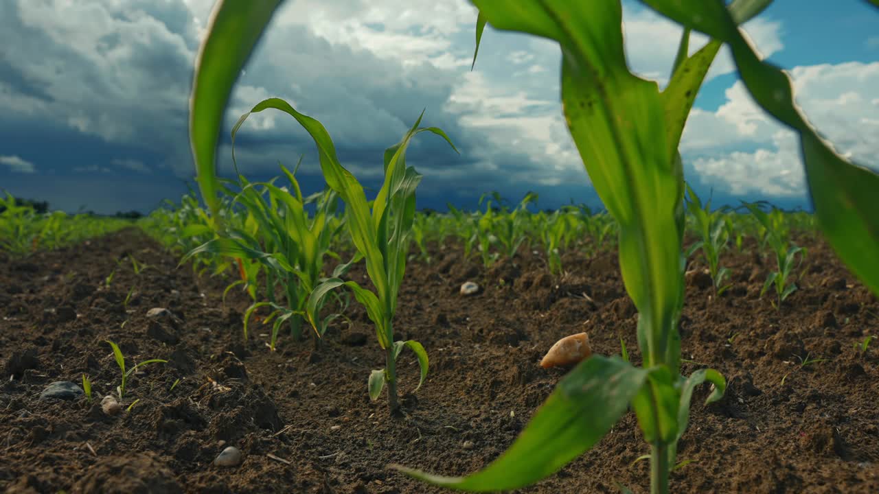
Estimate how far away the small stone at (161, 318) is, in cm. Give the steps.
Edge pixels: (146, 312), (181, 325)
Real span ≈ 18.5 cm
Span in pixels = √((181 - 146)² + (325 - 312)²) = 37 px
Focal length ≈ 540 px
Distance from the camera = focal length · real span / span in pixels = 540 · 18.5 / 37 = 270.0 cm
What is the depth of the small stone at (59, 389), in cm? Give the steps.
Edge pixels: (40, 392), (83, 392)
Real span ≈ 13.2 cm
Span in pixels = 83 - 40 = 43 px
Distance from the camera = focal length · real span / span in pixels = 540 · 13.2 / 43 = 165.8 cm
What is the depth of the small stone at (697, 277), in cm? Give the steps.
Edge pixels: (685, 279), (711, 279)
Real span ≈ 15.1 cm
Span in pixels = 711 - 685 = 26 px
Distance from the camera = focal length · real span / span in pixels = 540 · 15.1 / 26 = 313.6 cm
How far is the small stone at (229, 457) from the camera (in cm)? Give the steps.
Edge pixels: (213, 459), (241, 459)
Real span ≈ 6.9 cm
Span in pixels = 241 - 213 = 28 px
Distance from the camera = focal length · real span / span in pixels = 540 · 6.9 / 28 = 133.1 cm
